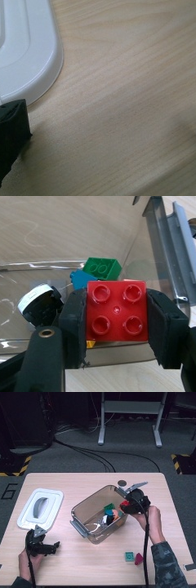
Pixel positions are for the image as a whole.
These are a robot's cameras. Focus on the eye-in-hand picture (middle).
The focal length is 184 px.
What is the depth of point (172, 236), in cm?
14.3
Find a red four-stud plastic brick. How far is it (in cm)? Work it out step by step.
Location: (116, 313)
Endpoints: (116, 281), (117, 341)
Apparent size = √((117 − 116)² + (341 − 281)²) = 60 px
Actual size ≈ 3.2 cm
Distance = focal length × actual size / apparent size = 184 × 3.2 / 60 = 9.8 cm
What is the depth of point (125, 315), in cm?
9.5
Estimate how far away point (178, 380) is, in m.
0.220
